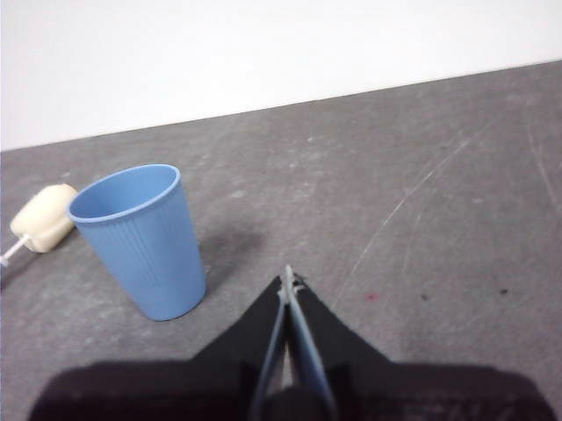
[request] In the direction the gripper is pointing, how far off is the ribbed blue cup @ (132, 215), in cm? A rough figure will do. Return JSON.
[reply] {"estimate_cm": 12}
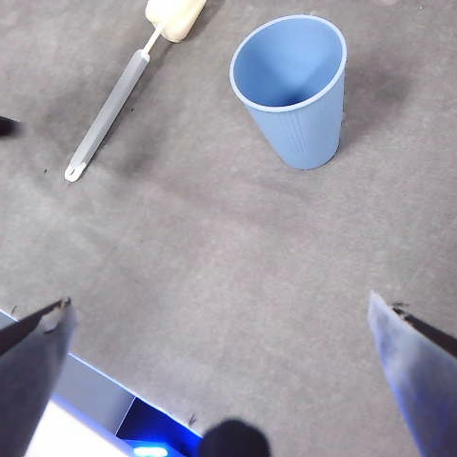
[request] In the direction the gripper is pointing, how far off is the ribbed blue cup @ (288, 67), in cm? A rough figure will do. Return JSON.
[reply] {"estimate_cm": 26}
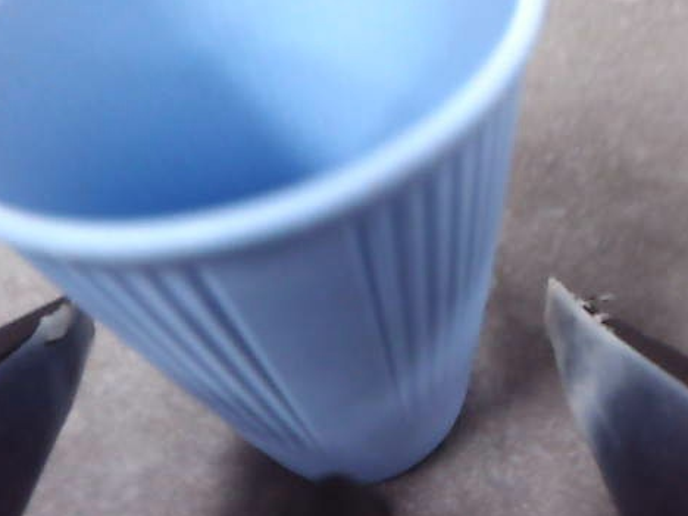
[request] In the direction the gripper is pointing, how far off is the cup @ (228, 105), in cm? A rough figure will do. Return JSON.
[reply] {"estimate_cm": 2}
